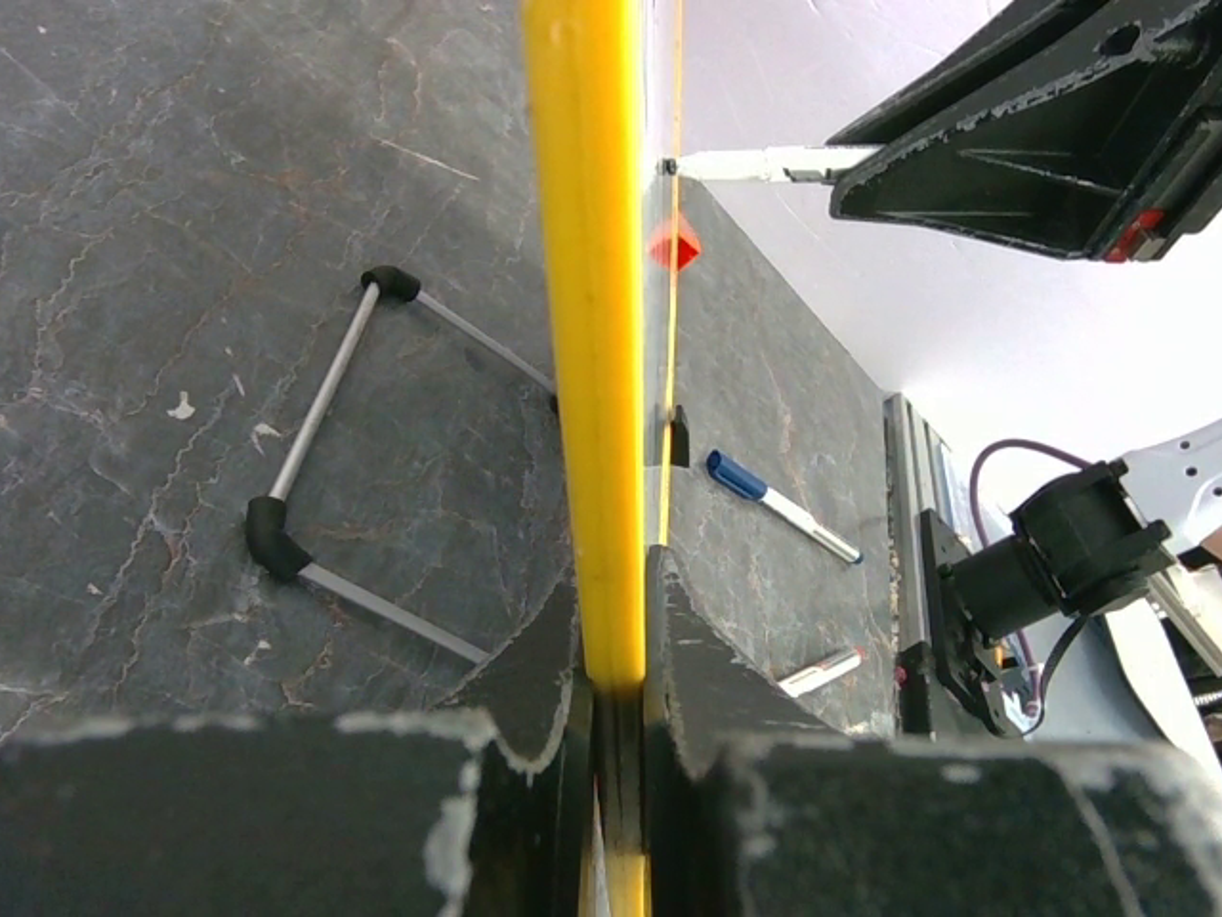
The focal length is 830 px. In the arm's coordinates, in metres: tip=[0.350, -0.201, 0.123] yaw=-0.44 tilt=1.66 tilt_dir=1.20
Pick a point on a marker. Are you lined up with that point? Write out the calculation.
Marker: pixel (747, 486)
Going straight down, the gripper lands at: (329, 786)
Gap right in the picture ≈ 0.195 m
Gap up in the picture ≈ 0.232 m
Picture right, in the arm's axes = (cos(yaw), sin(yaw)) = (cos(-0.44), sin(-0.44)) = (0.905, -0.426)
Picture up, in the arm's axes = (-sin(yaw), cos(yaw)) = (0.426, 0.905)
Move = gap right × picture right + gap up × picture up = 0.195 × (0.905, -0.426) + 0.232 × (0.426, 0.905) = (0.275, 0.127) m
Goal = tip + move = (0.350, -0.201) + (0.275, 0.127) = (0.625, -0.074) m
Distance to move = √(0.275² + 0.127²) = 0.303 m
Lined up (within 0.02 m)? 0.303 ≥ 0.02, so no
